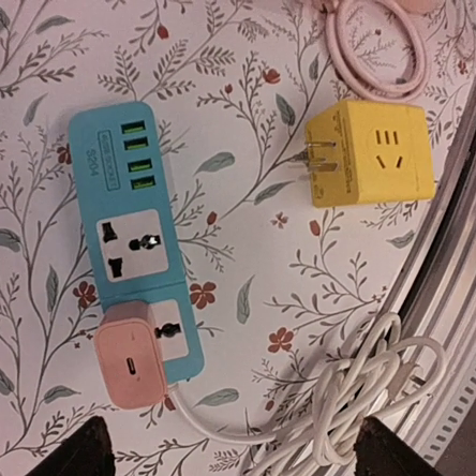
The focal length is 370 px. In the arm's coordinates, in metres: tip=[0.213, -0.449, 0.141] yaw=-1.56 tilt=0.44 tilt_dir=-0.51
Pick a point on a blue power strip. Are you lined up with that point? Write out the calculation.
Blue power strip: at (134, 252)
Where the gripper would land: (189, 337)
Error right in the image: about -0.029 m
Error up in the image: about 0.047 m
Image right, in the arm's axes = (cos(yaw), sin(yaw)) = (cos(-1.56), sin(-1.56)) = (0.011, -1.000)
Image up, in the arm's axes = (-sin(yaw), cos(yaw)) = (1.000, 0.011)
Move = error right * image right + error up * image up = -0.029 * (0.011, -1.000) + 0.047 * (1.000, 0.011) = (0.047, 0.030) m
Goal = tip + move = (0.213, -0.449) + (0.047, 0.030) = (0.260, -0.419) m
Distance to move = sqrt(0.047^2 + 0.030^2) = 0.056 m
Lined up (within 0.02 m)? 0.056 >= 0.02, so no
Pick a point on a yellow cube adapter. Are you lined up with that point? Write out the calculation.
Yellow cube adapter: at (368, 147)
Where the gripper would land: (189, 337)
Error right in the image: about 0.092 m
Error up in the image: about 0.105 m
Image right, in the arm's axes = (cos(yaw), sin(yaw)) = (cos(-1.56), sin(-1.56)) = (0.011, -1.000)
Image up, in the arm's axes = (-sin(yaw), cos(yaw)) = (1.000, 0.011)
Move = error right * image right + error up * image up = 0.092 * (0.011, -1.000) + 0.105 * (1.000, 0.011) = (0.106, -0.091) m
Goal = tip + move = (0.213, -0.449) + (0.106, -0.091) = (0.319, -0.540) m
Distance to move = sqrt(0.106^2 + (-0.091)^2) = 0.140 m
Lined up (within 0.02 m)? 0.140 >= 0.02, so no
